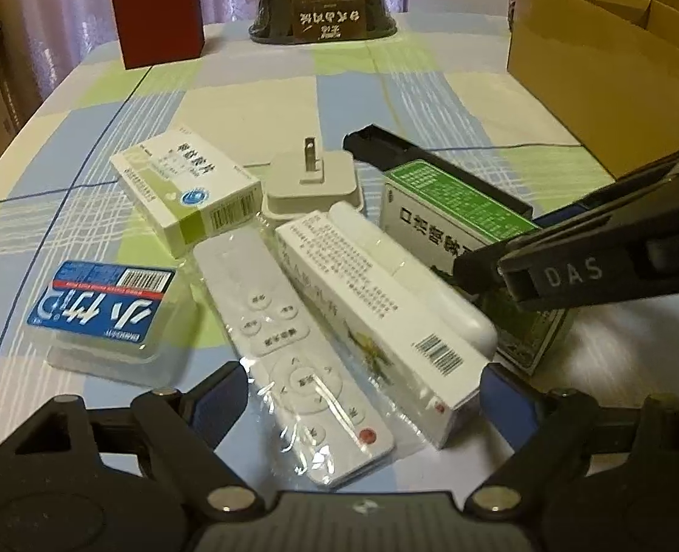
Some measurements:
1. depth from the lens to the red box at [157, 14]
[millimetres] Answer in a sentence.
In camera coordinates, the red box at [157, 14] has a depth of 470 mm.
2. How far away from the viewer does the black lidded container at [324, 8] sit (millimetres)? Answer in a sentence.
In this image, the depth of the black lidded container at [324, 8] is roughly 526 mm.
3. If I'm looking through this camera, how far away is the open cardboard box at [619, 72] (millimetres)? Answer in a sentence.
Looking through the camera, the open cardboard box at [619, 72] is about 284 mm away.
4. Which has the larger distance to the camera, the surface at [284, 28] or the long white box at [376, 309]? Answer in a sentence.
Comparing how far the surface at [284, 28] and the long white box at [376, 309] are from the camera, the farther is the surface at [284, 28].
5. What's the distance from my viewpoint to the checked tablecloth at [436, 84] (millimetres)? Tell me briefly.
The checked tablecloth at [436, 84] sits 448 mm from the camera.
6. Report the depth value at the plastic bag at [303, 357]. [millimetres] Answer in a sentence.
The distance from the camera to the plastic bag at [303, 357] is 197 mm.
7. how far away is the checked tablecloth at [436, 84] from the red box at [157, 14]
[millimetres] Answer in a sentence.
Taking depth into account, the red box at [157, 14] and the checked tablecloth at [436, 84] are 359 mm apart.
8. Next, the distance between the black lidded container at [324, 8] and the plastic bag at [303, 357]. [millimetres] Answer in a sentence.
The distance of the black lidded container at [324, 8] from the plastic bag at [303, 357] is about 508 mm.
